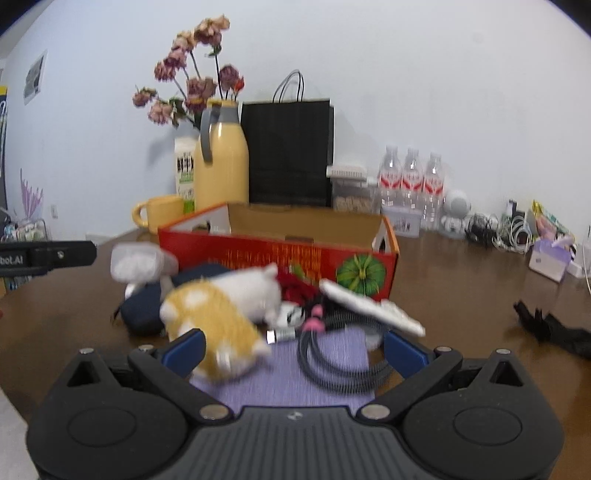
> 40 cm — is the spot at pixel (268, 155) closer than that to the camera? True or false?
false
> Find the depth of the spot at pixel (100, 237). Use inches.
I'd estimate 42.7 in.
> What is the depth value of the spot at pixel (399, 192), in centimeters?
About 68.4 cm from the camera.
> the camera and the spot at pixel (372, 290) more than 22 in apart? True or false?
false
